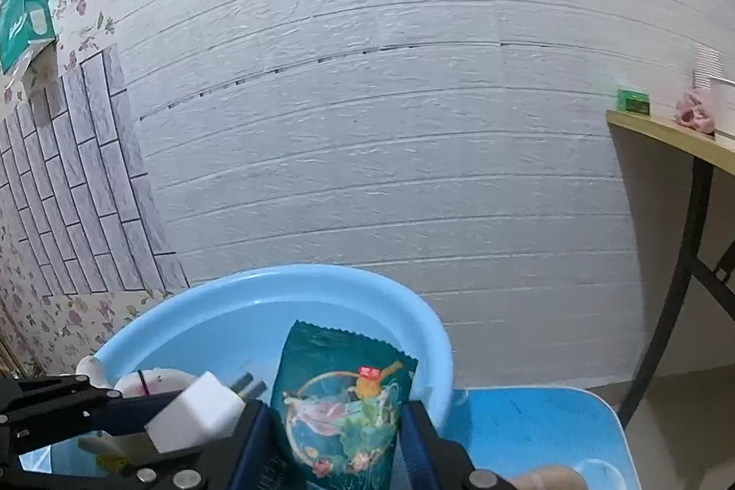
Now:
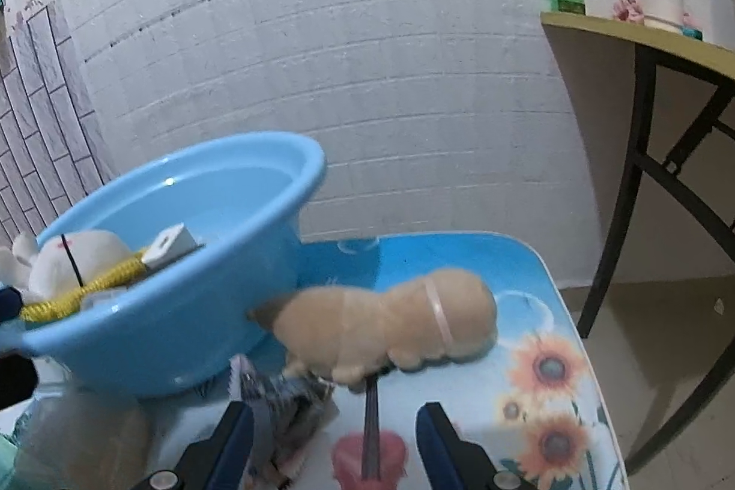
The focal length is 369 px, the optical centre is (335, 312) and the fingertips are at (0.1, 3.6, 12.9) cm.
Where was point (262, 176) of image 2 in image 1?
[358, 320]
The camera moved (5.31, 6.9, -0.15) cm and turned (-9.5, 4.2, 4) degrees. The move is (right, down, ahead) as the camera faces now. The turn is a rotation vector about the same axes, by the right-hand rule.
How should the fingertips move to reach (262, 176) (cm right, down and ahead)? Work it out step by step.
Same point in image 1: (358, 320)
Lens distortion: too large to triangulate
Estimated depth ≈ 27.6 cm
Right of the camera ≈ -5.9 cm
Down from the camera ≈ -10.9 cm
From the fingertips = (right, down, depth) - fingertips = (-5.9, -10.9, 27.6) - (0.1, 3.6, 12.9) = (-6.0, -14.5, 14.7) cm
Would closing now pinch that exact spot? no
